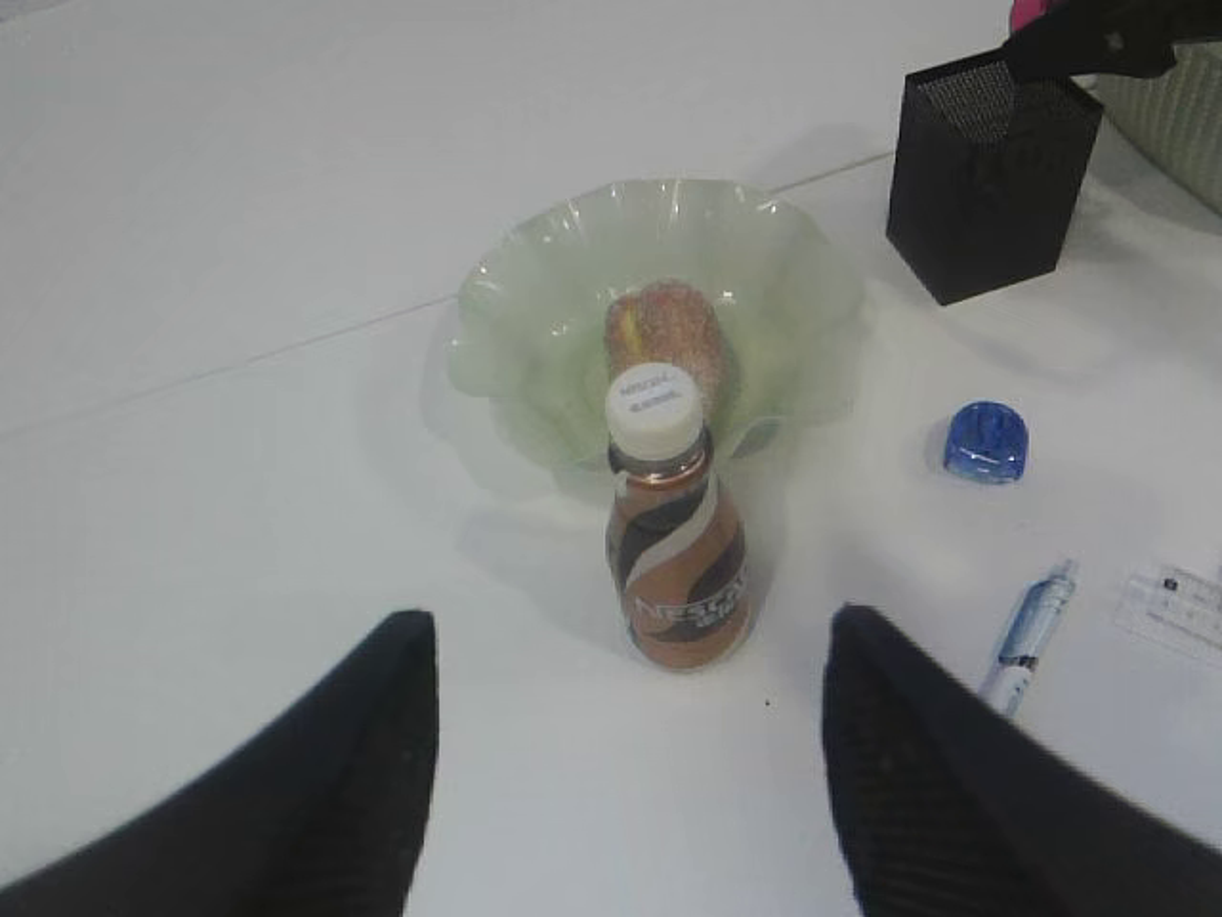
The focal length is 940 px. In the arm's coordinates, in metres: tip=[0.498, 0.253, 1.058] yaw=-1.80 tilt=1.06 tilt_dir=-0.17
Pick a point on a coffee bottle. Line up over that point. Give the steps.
Coffee bottle: pixel (678, 537)
Going straight down, the gripper lands: below the picture
Offset right in the picture: about 0.000 m
Offset up in the picture: about 0.135 m
Picture right, in the arm's axes = (cos(yaw), sin(yaw)) = (cos(-1.80), sin(-1.80)) = (-0.227, -0.974)
Picture up, in the arm's axes = (-sin(yaw), cos(yaw)) = (0.974, -0.227)
Move = offset right * picture right + offset up * picture up = 0.000 * (-0.227, -0.974) + 0.135 * (0.974, -0.227) = (0.131, -0.031) m
Target = tip + move = (0.498, 0.253) + (0.131, -0.031) = (0.629, 0.222) m
Distance to move = sqrt(0.131^2 + (-0.031)^2) = 0.135 m
Lined up already (within 0.02 m)? 0.135 >= 0.02, so no
